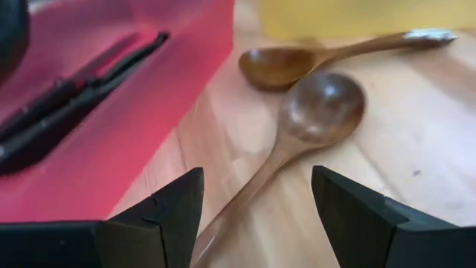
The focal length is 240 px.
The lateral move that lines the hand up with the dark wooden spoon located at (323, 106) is 0.050 metres to the right.
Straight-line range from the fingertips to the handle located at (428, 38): 0.225 metres.
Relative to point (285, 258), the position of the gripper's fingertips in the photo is higher.
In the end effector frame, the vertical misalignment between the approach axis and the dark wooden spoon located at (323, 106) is 0.016 metres up.
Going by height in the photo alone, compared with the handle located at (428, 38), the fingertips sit lower.
